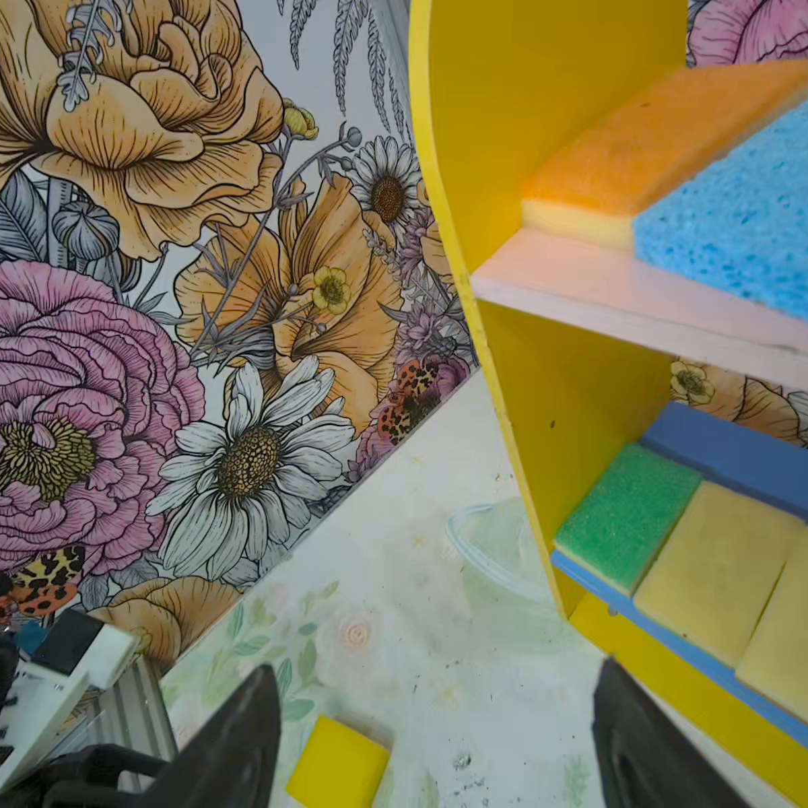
### Which direction, left or right, would a camera pan that heads away from the green sponge at <612, 534>?
[a] left [b] right
[a] left

### To move the green sponge at <612, 534> toward the middle of the image, do I slide it left or right?
[a] right [b] left
[b] left

